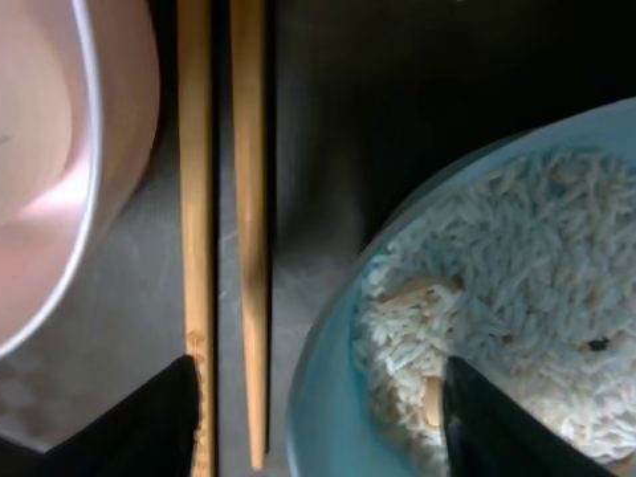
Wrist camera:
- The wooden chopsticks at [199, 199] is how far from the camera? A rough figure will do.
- 11 centimetres
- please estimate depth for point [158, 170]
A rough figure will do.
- 11 centimetres
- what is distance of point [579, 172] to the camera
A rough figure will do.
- 10 centimetres
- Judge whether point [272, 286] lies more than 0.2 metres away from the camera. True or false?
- false
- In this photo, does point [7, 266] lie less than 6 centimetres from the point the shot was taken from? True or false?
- false
